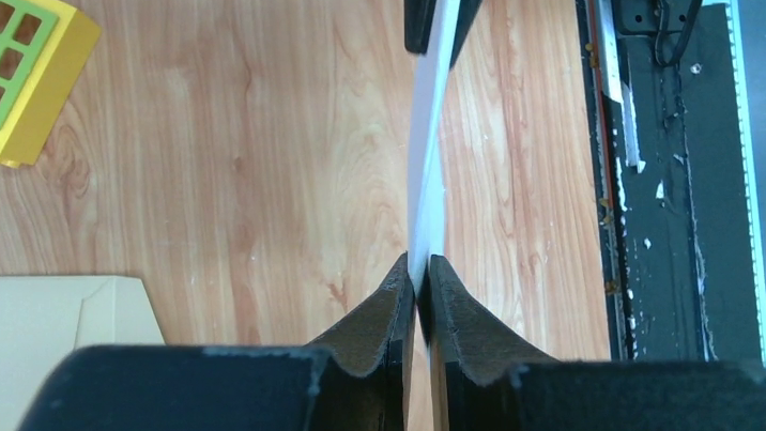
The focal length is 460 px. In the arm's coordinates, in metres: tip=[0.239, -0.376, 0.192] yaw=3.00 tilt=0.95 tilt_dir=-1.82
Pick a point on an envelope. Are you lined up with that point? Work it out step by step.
Envelope: pixel (35, 318)
Spot straight below the gripper: (384, 246)
Offset right in the image ≈ -0.216 m
Offset up in the image ≈ -0.046 m
Image right, in the arm's axes = (cos(yaw), sin(yaw)) = (cos(3.00), sin(3.00)) = (-0.990, 0.141)
Image up, in the arm's axes = (-sin(yaw), cos(yaw)) = (-0.141, -0.990)
Move = offset right × image right + offset up × image up = -0.216 × (-0.990, 0.141) + (-0.046) × (-0.141, -0.990) = (0.220, 0.015) m
Goal = tip + move = (0.239, -0.376) + (0.220, 0.015) = (0.459, -0.361) m
Length of the move = √(0.220² + 0.015²) = 0.221 m
Lined up (within 0.02 m)? 0.221 ≥ 0.02, so no
